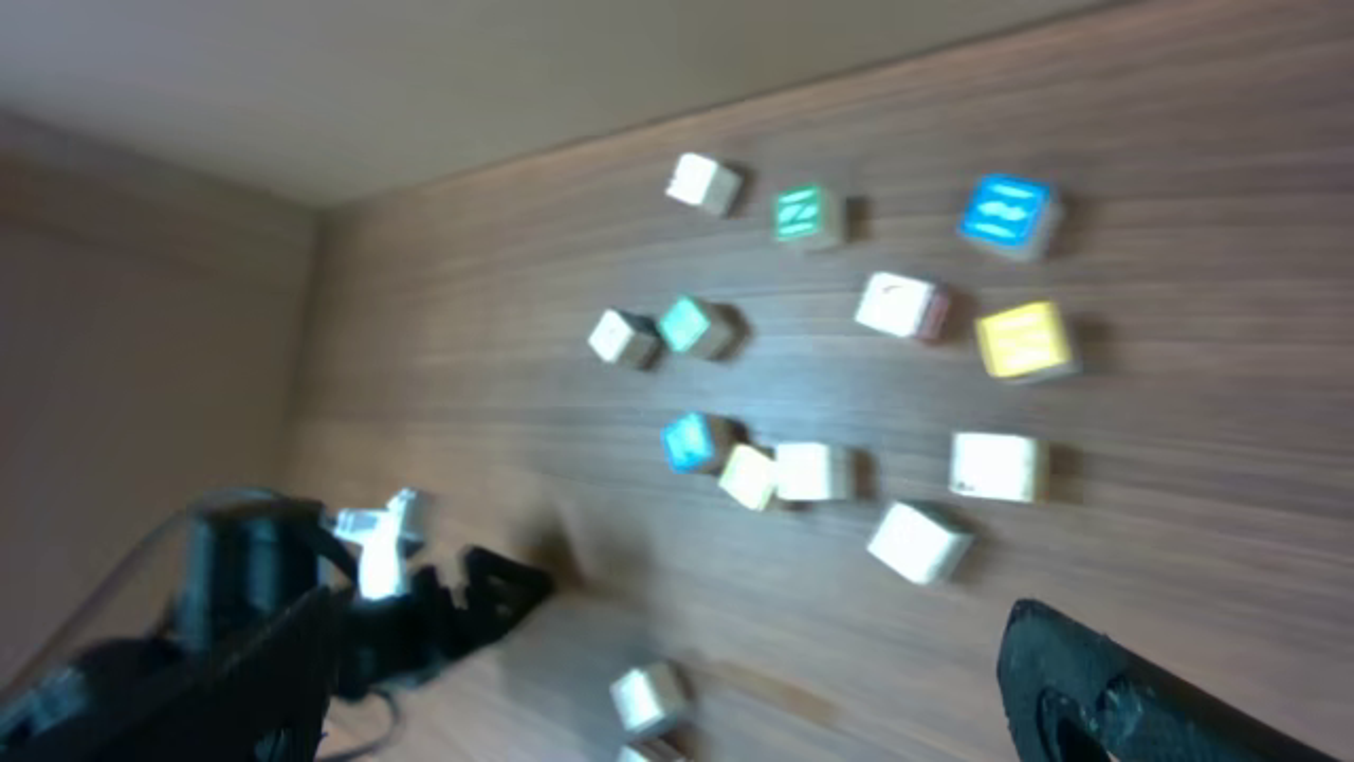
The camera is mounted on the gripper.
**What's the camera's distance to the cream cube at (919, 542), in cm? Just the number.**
33.1

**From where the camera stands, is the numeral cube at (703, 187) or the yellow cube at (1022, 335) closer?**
yellow cube

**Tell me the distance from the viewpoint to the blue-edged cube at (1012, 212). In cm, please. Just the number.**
32.1

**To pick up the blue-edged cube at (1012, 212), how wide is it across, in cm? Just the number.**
4.0

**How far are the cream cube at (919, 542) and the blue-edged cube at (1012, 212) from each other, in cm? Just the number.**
16.3

